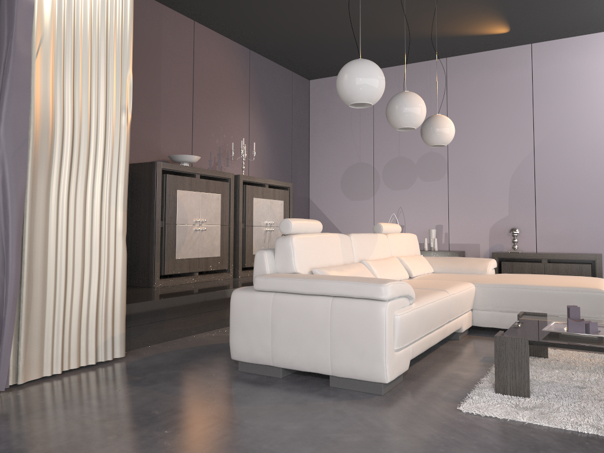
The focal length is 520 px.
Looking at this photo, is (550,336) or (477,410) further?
(550,336)

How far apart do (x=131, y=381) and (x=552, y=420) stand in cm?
198

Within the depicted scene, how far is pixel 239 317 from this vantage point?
2864 millimetres

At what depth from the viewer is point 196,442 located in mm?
1907

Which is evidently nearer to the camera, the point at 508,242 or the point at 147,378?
the point at 147,378

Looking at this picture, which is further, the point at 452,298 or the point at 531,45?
the point at 531,45

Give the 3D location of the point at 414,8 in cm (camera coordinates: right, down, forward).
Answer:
(112, -191, 520)

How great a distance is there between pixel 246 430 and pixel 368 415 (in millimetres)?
526

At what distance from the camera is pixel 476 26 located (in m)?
5.66

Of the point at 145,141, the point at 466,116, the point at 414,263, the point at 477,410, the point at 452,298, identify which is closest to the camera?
the point at 477,410

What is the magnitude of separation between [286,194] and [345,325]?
379cm

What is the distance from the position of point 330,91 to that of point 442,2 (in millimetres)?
2613

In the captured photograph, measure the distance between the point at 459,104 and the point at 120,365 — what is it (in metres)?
5.13

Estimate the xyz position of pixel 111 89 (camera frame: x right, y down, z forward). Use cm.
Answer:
(-114, -66, 314)

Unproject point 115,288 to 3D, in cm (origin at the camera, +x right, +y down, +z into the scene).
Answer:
(-112, 53, 314)

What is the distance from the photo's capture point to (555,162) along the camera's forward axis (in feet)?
19.6

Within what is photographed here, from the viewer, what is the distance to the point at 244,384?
104 inches

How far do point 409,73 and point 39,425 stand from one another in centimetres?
599

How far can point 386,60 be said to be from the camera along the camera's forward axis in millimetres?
6765

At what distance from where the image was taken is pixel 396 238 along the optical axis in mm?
4540

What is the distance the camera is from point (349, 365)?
253 cm

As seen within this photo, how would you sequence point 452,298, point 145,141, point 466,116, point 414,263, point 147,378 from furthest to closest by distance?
point 466,116
point 145,141
point 414,263
point 452,298
point 147,378

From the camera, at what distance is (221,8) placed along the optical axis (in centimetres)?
522
